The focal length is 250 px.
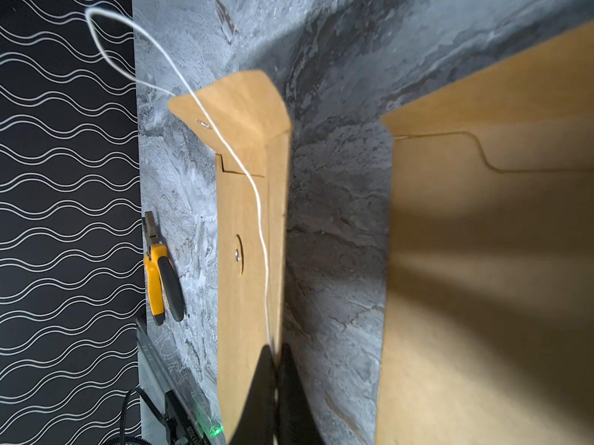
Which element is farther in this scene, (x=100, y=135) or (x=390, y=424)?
(x=100, y=135)

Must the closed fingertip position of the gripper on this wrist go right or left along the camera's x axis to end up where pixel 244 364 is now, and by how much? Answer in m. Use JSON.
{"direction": "left", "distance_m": 0.035}

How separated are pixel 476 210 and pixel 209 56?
239 millimetres

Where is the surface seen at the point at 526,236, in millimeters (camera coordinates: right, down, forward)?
(74, 4, 86)

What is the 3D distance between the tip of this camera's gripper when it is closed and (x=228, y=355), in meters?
0.156

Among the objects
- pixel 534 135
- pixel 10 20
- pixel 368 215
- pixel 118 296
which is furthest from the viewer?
pixel 118 296

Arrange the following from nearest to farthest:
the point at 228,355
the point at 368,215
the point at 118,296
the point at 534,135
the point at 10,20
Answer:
the point at 534,135 < the point at 368,215 < the point at 228,355 < the point at 10,20 < the point at 118,296

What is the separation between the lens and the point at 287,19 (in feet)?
0.505

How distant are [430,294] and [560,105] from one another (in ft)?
0.230

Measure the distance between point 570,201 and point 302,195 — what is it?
0.360 ft

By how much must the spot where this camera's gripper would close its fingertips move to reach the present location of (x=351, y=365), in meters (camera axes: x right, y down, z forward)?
(0.036, 0.025, 0.047)

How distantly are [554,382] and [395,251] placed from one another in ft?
0.194

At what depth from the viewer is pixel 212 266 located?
0.821ft

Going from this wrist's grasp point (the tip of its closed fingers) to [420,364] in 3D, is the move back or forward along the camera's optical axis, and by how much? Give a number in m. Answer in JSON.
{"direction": "forward", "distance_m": 0.019}

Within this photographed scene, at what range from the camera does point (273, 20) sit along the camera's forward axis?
16.2cm

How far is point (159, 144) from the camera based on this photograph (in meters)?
0.334

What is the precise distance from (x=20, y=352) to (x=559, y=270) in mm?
646

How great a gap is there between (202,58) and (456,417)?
11.71 inches

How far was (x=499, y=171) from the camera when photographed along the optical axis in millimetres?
89

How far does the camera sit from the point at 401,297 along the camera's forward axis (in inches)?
4.63

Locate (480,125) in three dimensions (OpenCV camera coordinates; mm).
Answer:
(63, -31, 90)

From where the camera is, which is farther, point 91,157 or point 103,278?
point 103,278

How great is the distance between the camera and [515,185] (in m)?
0.086

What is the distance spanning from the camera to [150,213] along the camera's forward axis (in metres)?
0.355

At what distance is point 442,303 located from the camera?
10.6 centimetres

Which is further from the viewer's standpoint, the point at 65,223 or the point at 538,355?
the point at 65,223

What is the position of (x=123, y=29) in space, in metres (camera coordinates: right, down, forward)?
(-0.319, -0.331, 0.426)
